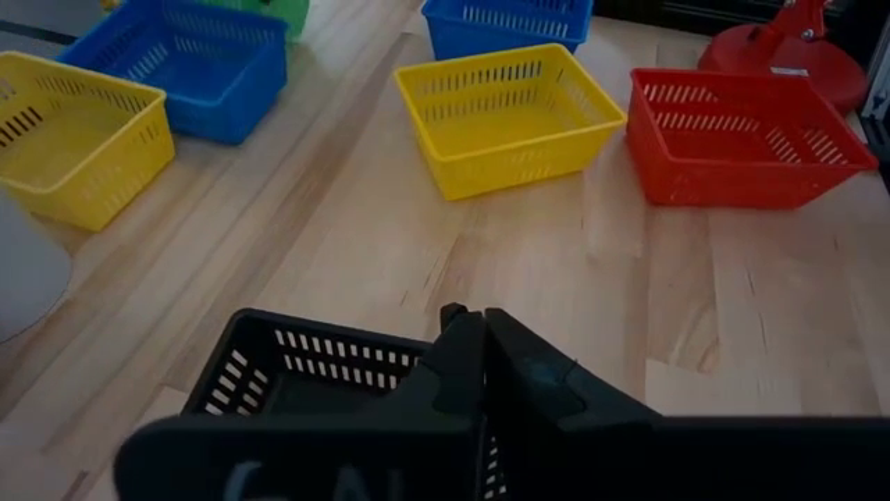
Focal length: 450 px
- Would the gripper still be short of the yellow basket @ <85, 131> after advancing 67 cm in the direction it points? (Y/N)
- N.
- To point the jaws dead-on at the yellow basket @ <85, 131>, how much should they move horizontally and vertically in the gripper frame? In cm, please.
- It needs 32.3 cm to the left and 2.4 cm up.
